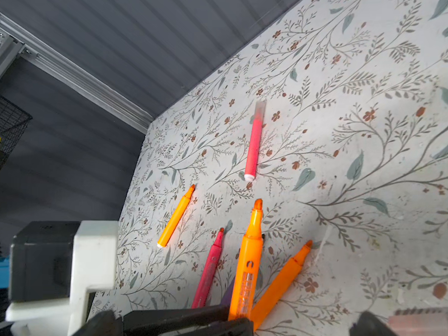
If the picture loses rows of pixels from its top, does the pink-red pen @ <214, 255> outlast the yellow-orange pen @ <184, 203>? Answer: Yes.
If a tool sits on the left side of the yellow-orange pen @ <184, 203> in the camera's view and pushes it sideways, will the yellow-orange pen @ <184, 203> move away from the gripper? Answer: No.
